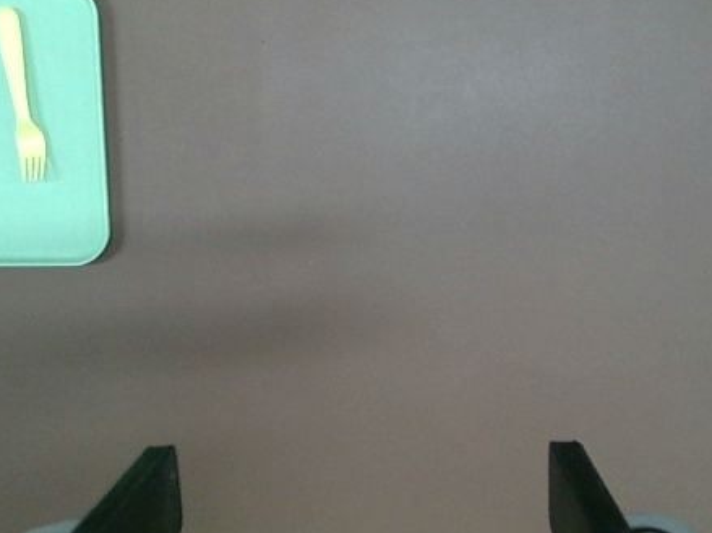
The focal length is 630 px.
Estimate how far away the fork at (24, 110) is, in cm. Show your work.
Physical span ≈ 15.8 cm
Opposite edges: (5, 7), (37, 180)
Apparent span = sqrt((37 - 5)^2 + (180 - 7)^2) = 176 px
Distance = focal length * physical span / apparent span = 630 * 15.8 / 176 = 56.6 cm
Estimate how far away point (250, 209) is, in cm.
60.8
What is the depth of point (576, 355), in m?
0.646
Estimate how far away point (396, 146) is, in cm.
60.7
